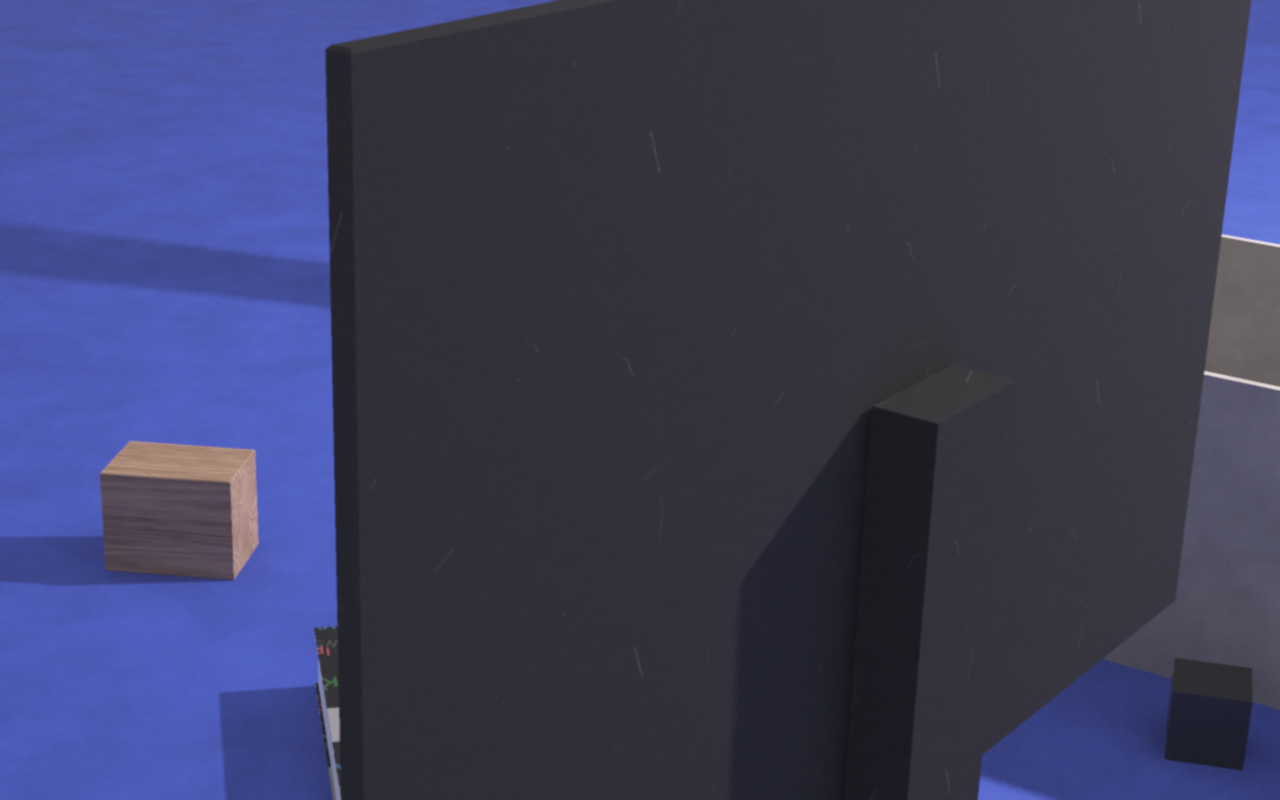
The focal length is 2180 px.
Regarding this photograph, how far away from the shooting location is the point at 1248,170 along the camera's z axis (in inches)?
86.71

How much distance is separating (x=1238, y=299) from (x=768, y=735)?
0.72 m

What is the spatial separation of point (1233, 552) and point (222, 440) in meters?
0.66

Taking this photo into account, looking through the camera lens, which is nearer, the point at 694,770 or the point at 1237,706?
the point at 694,770

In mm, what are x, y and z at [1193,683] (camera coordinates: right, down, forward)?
(270, 139, 1066)

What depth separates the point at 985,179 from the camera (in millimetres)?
752

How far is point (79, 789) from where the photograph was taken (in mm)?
1015

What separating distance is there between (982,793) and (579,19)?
589mm

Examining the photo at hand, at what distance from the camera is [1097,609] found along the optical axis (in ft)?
3.05

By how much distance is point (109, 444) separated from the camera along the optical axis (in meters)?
1.42

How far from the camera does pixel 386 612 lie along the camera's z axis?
542 mm

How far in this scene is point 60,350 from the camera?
5.207 ft

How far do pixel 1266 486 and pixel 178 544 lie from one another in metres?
0.59

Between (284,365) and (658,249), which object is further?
(284,365)

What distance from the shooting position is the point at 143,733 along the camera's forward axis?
1066 mm

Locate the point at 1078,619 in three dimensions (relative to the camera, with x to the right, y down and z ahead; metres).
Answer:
(0.184, 0.092, 0.916)

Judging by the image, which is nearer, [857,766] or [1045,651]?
[857,766]
